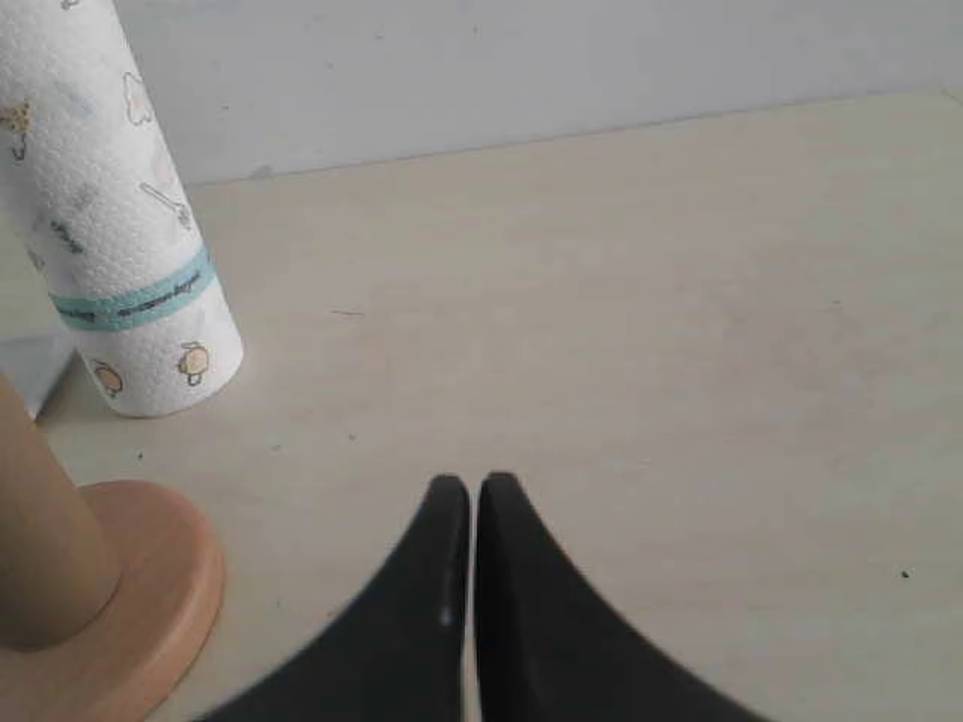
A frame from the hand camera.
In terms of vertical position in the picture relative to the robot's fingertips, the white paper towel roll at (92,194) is further up.
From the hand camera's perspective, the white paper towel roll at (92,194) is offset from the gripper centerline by 0.8 cm up.
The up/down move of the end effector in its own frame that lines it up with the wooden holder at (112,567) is 12.6 cm down.
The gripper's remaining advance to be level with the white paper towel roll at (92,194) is 25.6 cm.
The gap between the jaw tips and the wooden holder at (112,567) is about 24.8 cm.
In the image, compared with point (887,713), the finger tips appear higher.
